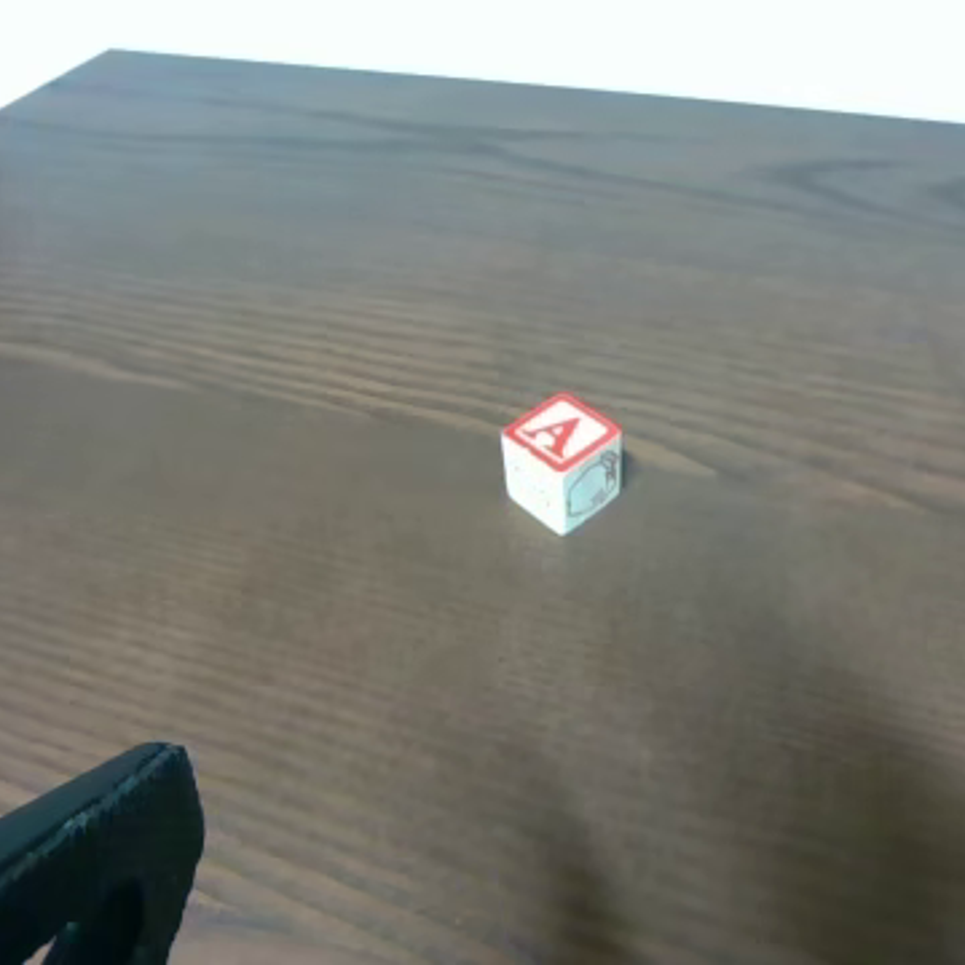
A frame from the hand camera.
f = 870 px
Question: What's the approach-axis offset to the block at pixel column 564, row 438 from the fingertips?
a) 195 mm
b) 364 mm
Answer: a)

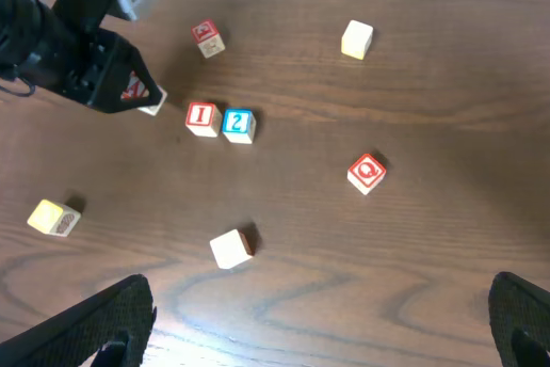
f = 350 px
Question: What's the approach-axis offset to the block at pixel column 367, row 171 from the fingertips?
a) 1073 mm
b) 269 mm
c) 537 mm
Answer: b)

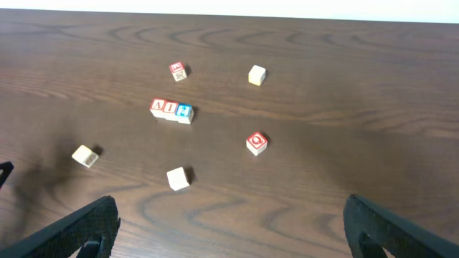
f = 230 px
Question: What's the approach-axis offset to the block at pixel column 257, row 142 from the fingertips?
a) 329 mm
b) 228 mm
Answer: a)

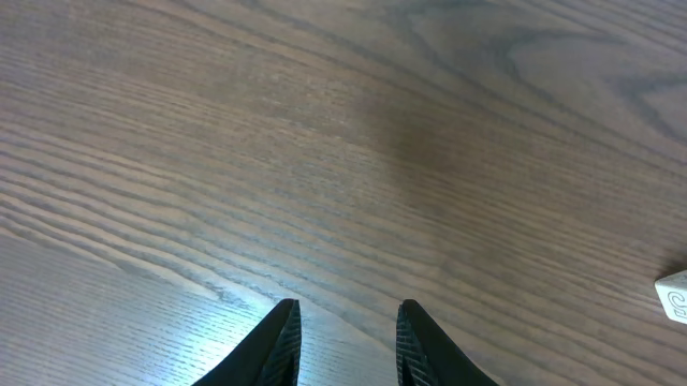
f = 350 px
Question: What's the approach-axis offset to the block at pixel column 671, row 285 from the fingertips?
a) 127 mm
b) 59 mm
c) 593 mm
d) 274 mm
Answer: a)

